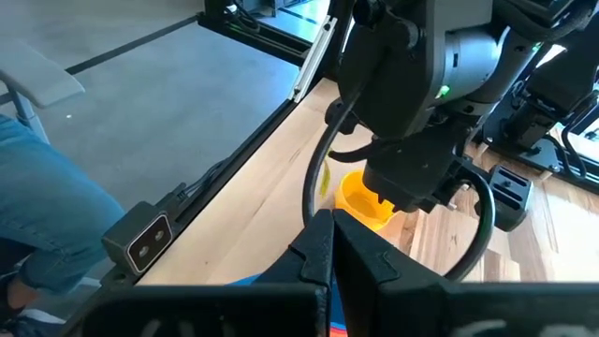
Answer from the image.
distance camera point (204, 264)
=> 29.6 centimetres
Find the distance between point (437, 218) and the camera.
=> 39.8 centimetres
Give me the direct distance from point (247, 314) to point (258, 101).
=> 183.5 centimetres
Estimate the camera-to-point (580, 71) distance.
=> 39.7 centimetres
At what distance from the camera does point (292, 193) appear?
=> 37.7 centimetres
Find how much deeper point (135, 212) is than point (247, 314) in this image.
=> 22.3 centimetres
